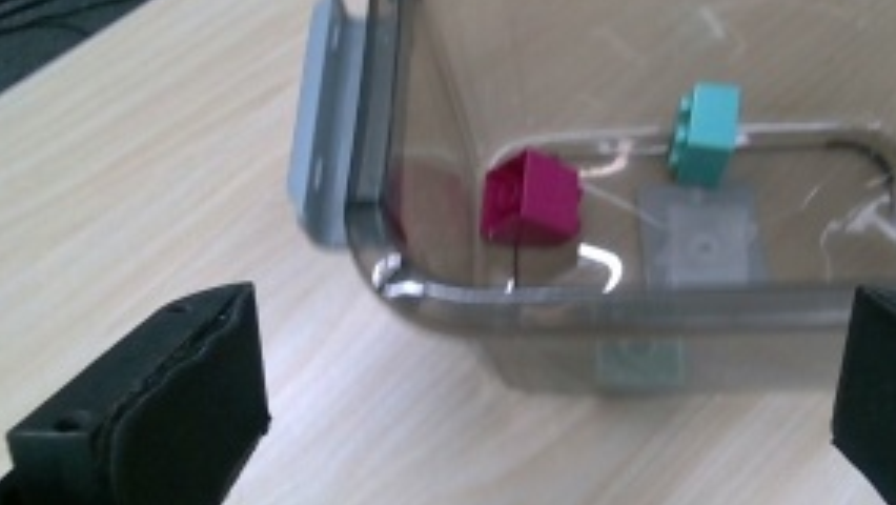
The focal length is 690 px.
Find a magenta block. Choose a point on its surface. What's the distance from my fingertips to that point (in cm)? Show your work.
Where the fingertips would meet: at (547, 330), depth ≈ 11.4 cm
Magenta block: at (531, 184), depth ≈ 28.9 cm
Forward = object depth − fingertip depth = 28.9 − 11.4 = 17.5 cm
Right of the fingertips ≈ 0.8 cm
Down from the fingertips ≈ -5.0 cm
Total distance = √(forward² + right² + down²) = √(17.5² + 0.8² + (-5.0)²) = 18.2 cm
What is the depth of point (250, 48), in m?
0.38
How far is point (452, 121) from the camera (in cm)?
27.3
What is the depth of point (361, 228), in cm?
17.3
